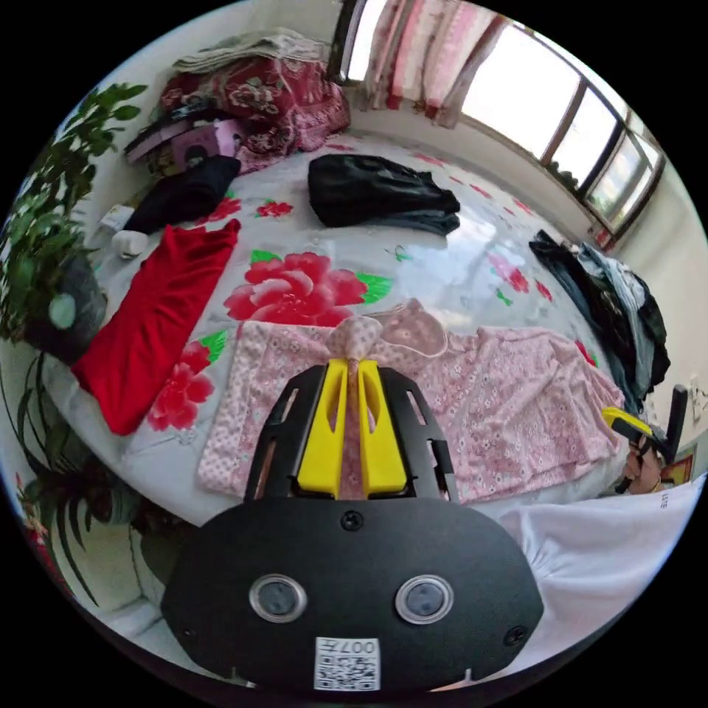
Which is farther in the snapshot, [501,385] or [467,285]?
[467,285]

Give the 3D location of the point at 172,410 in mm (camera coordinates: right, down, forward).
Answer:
(-227, 62, 194)

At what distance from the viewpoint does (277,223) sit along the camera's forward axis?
348mm

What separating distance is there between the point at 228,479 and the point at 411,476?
216 millimetres

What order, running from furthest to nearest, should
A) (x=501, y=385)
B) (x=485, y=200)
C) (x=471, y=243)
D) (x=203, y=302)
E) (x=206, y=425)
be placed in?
(x=485, y=200)
(x=471, y=243)
(x=501, y=385)
(x=203, y=302)
(x=206, y=425)

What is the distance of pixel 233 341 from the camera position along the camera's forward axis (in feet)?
0.806

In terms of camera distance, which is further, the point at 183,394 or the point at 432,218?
the point at 432,218

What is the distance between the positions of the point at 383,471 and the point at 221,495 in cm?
21.9

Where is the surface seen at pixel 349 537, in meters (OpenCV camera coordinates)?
(-0.002, 0.045, 0.042)

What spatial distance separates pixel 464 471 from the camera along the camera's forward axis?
221 millimetres

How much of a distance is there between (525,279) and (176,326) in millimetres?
789

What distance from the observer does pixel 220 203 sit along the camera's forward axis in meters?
0.359

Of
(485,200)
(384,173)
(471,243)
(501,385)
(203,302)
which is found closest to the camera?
(203,302)

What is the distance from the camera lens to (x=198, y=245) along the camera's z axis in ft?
0.854

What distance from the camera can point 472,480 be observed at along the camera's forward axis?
21.7cm

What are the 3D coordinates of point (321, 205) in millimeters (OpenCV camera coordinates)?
(-66, -296, 332)

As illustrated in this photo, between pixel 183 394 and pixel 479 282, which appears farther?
pixel 479 282

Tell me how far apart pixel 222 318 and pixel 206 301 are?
45mm

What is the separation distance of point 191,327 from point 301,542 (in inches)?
12.12

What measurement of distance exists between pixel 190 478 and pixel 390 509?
251mm

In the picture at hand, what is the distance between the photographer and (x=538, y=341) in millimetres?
346

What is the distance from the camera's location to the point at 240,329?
254 mm

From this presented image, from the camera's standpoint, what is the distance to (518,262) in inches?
19.08
